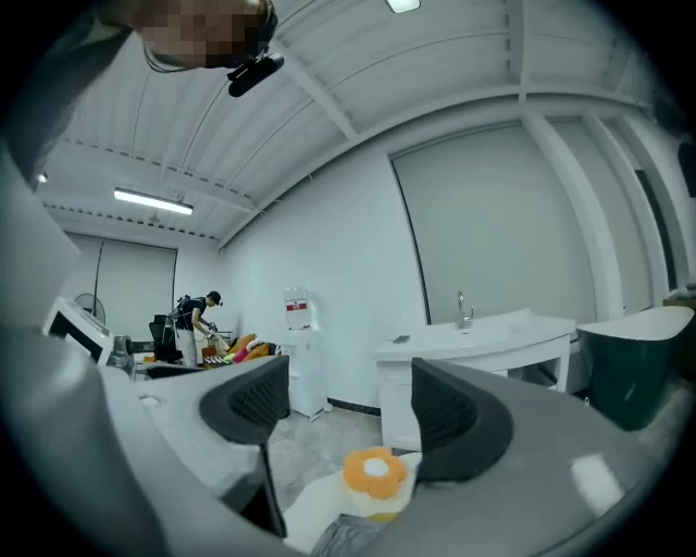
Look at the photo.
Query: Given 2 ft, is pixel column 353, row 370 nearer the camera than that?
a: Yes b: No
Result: b
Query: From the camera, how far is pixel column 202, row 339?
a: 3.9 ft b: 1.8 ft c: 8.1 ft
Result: c
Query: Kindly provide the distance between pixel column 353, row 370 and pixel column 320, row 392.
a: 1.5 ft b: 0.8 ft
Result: a
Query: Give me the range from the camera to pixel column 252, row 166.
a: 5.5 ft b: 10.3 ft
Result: a
